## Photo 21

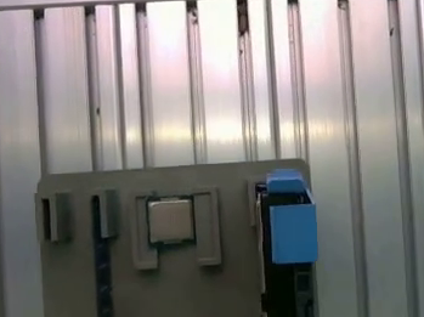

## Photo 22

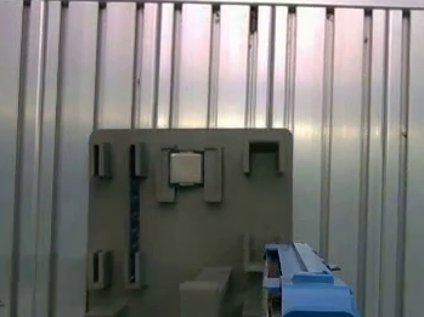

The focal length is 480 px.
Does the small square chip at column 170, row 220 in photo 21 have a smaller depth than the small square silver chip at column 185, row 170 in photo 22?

Yes

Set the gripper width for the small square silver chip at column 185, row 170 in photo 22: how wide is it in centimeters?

3.2

